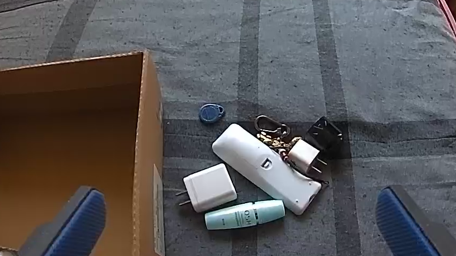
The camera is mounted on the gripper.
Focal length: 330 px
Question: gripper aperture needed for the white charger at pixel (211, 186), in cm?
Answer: The span of the white charger at pixel (211, 186) from edge to edge is 5.2cm.

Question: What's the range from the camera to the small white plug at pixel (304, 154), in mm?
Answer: In camera coordinates, the small white plug at pixel (304, 154) has a depth of 378mm.

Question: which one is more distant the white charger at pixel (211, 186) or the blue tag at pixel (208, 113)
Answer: Of the white charger at pixel (211, 186) and the blue tag at pixel (208, 113), the one sitting further away is the blue tag.

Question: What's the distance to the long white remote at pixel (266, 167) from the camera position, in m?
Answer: The camera is separated from the long white remote at pixel (266, 167) by 0.375m.

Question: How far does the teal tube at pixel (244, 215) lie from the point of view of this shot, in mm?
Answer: The range from the camera to the teal tube at pixel (244, 215) is 339mm.

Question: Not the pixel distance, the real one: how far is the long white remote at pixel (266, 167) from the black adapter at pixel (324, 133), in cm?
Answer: From the long white remote at pixel (266, 167) to the black adapter at pixel (324, 133) it is 8.1cm.

